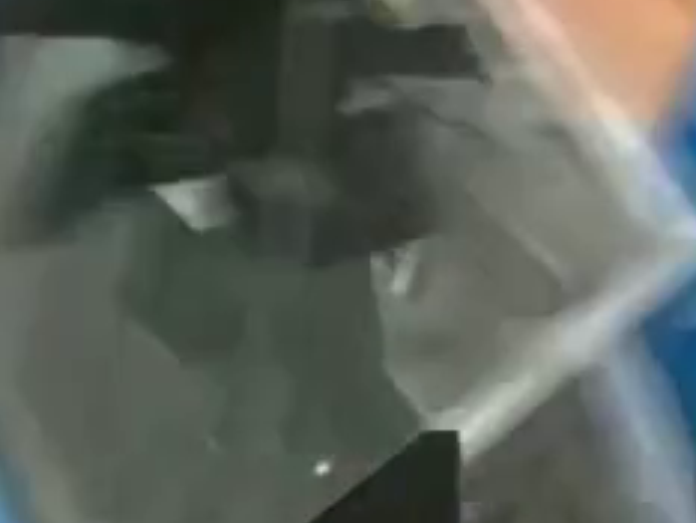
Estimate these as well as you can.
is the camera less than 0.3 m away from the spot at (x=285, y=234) Yes
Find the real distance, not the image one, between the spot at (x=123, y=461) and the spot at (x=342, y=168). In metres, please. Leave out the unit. 0.091
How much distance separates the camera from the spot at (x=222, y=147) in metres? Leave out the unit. 0.183
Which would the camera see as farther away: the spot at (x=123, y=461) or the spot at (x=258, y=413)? spot at (x=123, y=461)
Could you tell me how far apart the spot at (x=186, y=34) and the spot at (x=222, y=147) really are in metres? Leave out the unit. 0.022
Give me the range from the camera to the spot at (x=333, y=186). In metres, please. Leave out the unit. 0.165
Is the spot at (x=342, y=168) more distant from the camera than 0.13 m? Yes
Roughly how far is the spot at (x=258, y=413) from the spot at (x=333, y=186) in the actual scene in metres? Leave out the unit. 0.048
